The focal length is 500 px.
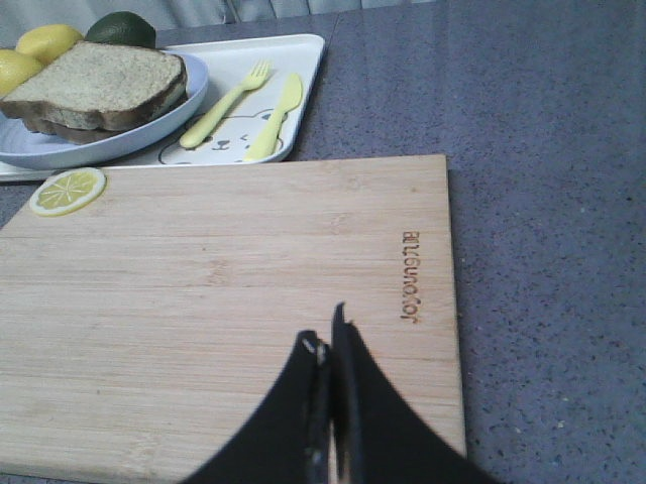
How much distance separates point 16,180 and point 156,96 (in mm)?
159

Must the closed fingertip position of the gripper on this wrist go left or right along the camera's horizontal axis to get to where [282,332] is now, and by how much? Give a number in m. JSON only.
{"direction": "left", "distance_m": 0.023}

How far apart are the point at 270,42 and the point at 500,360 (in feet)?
1.56

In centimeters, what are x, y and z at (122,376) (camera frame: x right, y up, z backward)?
(-10.3, -7.7, -26.2)

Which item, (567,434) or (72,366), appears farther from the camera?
(72,366)

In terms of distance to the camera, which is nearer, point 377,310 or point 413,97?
point 377,310

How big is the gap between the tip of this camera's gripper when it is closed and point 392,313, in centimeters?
15.4

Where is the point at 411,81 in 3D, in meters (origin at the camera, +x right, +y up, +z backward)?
(0.091, 0.148, -0.494)

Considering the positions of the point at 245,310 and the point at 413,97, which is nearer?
the point at 245,310

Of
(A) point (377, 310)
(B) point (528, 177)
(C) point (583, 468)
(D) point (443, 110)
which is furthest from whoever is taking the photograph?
(D) point (443, 110)

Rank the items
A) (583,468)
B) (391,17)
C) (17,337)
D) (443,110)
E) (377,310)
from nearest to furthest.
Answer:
(583,468)
(377,310)
(17,337)
(443,110)
(391,17)

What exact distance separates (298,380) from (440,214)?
245 millimetres

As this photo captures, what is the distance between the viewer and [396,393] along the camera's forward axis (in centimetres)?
8.4

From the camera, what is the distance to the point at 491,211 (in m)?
0.34

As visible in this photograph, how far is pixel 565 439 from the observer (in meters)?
0.22

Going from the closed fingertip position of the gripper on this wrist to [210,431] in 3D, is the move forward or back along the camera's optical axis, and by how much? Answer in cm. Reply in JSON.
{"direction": "forward", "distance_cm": 11.6}

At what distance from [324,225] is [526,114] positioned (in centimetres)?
21.4

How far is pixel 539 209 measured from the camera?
1.090ft

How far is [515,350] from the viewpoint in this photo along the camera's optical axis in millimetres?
258

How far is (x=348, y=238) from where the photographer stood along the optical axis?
31.3 cm

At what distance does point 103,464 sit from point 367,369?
0.629ft

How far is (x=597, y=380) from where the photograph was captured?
0.24 metres

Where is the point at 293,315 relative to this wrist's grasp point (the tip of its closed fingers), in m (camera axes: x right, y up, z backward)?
(-0.018, -0.015, -0.158)

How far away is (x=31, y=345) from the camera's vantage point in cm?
28.8

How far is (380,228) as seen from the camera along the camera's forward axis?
0.32 metres

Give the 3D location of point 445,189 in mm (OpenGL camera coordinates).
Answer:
(85, 28, -335)

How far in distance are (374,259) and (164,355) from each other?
0.426ft
